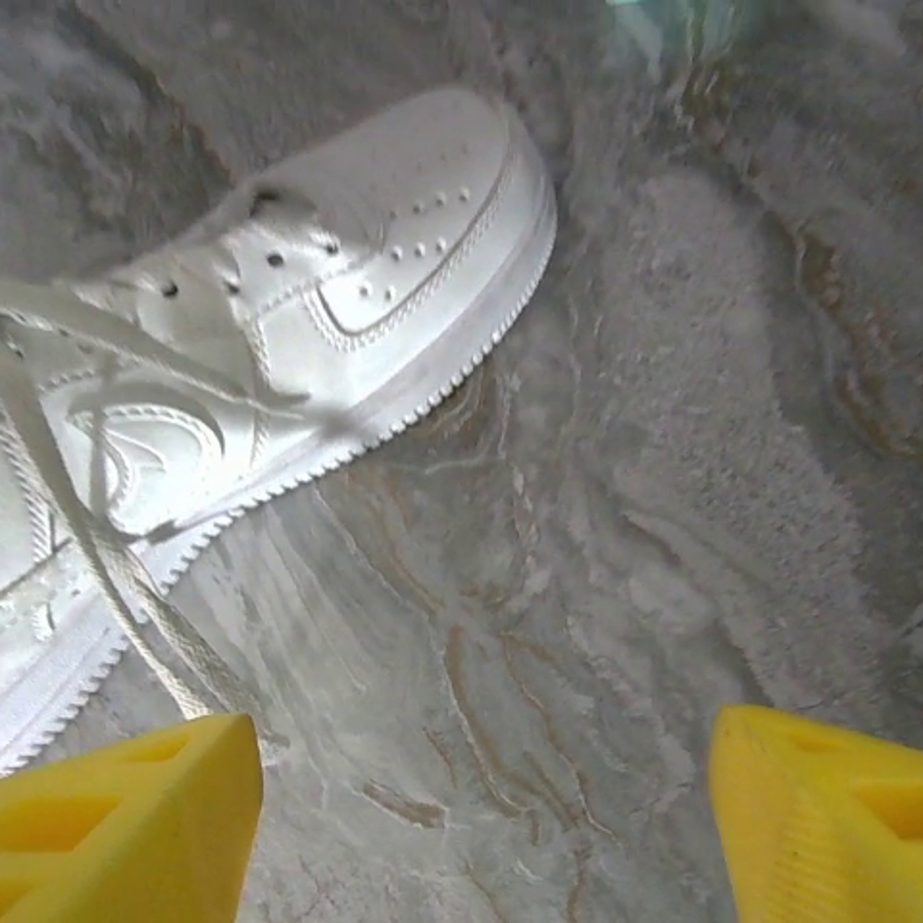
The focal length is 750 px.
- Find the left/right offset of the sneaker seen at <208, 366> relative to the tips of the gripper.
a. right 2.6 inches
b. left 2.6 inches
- b.
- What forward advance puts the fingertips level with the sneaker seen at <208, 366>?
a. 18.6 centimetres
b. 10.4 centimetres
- b.
